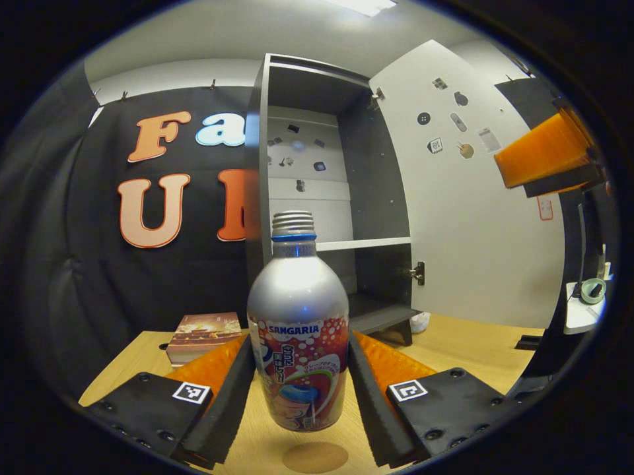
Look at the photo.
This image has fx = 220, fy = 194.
How far does the grey cabinet at pixel [339, 198] sit from the silver bottle at pixel [297, 330], in centimetres? Tell me briefly.

roughly 64 cm

How far does the book at pixel [205, 333] sit from pixel [240, 109], in centimetres? Tell me briefly.

roughly 101 cm

How far does pixel [292, 243] sit from pixel [276, 125], in centimetres? Tell me briefly.

roughly 72 cm

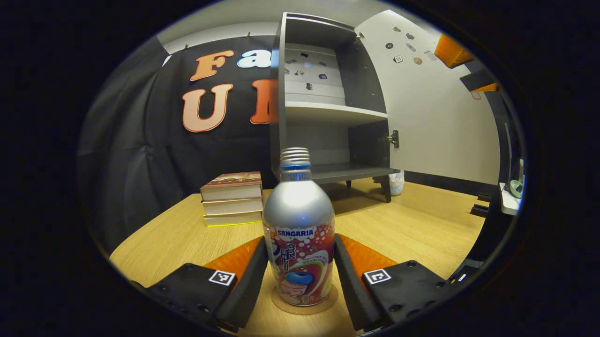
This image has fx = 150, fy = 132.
How far does the table at pixel [412, 224] sit from pixel [303, 200], in centimetres? Tell me briefly.

roughly 36 cm

How far does pixel [204, 187] sit from pixel [388, 139], in centimetres? Tell me briefly.

roughly 55 cm

How far does pixel [183, 178] sit from pixel [300, 150], in centimetres? Tell me briefly.

roughly 84 cm

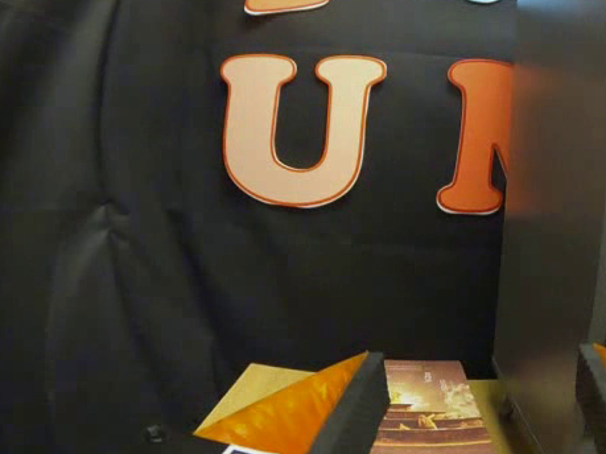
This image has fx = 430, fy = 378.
How far does pixel [252, 123] sit from pixel [497, 239], in centimetres? Tell me briefly.

roughly 49 cm

How far does pixel [203, 60] sit from pixel [372, 162], in centimetres? Tell me briefly.

roughly 43 cm

How far does pixel [301, 189] sit from pixel [419, 159], in centimetres? Tell me briefly.

roughly 21 cm

